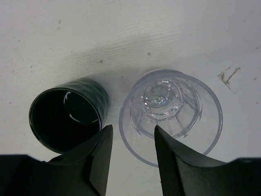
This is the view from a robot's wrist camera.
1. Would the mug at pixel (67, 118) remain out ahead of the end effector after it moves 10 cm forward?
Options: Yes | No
No
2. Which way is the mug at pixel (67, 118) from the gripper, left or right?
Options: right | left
left
